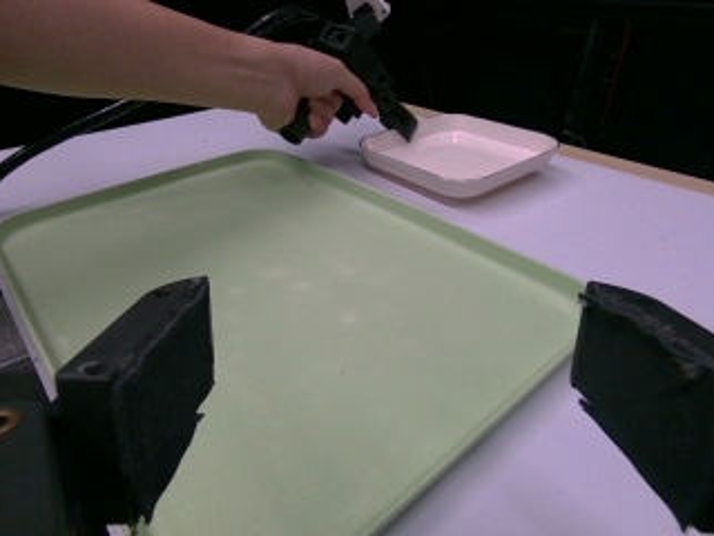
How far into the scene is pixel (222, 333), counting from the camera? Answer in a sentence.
Its depth is about 27.8cm.
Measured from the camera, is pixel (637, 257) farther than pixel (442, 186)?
no
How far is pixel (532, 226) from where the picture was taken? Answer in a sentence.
Its depth is about 39.0cm.
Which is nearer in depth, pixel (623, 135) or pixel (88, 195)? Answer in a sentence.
Pixel (88, 195) is the nearer one.
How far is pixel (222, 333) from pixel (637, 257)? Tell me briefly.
Around 28.9cm.
